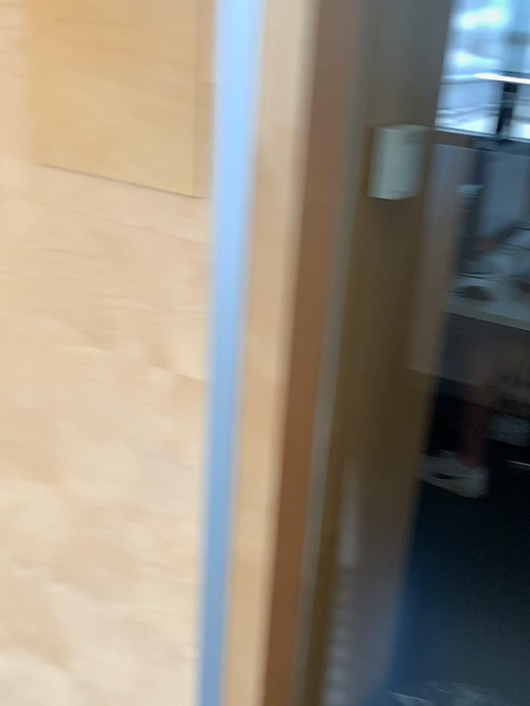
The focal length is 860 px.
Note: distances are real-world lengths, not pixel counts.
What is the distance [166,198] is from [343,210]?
11.6 inches

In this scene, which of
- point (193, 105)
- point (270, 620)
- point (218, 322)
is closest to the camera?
point (193, 105)

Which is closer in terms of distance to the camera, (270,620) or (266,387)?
(266,387)

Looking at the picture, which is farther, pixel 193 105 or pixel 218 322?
pixel 218 322

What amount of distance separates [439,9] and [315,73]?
1.47ft

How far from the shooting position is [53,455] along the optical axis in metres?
1.03

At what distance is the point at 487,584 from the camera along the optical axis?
2528 mm

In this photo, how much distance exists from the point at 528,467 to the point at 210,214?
8.20 feet

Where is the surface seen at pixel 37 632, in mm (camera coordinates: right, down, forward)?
(-310, 382, 1165)

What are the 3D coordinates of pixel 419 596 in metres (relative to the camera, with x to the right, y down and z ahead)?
(0.46, 0.72, 2.48)

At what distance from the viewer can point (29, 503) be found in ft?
3.62

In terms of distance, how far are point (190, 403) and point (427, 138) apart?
0.49 meters

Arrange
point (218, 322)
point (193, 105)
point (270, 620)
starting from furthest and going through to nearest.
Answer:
point (270, 620), point (218, 322), point (193, 105)

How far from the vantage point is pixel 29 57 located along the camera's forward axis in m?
0.88

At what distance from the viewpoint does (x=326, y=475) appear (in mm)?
1242

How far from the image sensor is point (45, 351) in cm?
101

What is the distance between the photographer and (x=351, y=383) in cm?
127

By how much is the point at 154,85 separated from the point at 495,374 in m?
2.23

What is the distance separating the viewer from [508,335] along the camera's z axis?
271 centimetres

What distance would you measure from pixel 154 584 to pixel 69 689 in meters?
0.29

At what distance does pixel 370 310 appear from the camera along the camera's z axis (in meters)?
1.22

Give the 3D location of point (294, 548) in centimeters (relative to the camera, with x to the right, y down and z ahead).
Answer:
(4, 23, 101)
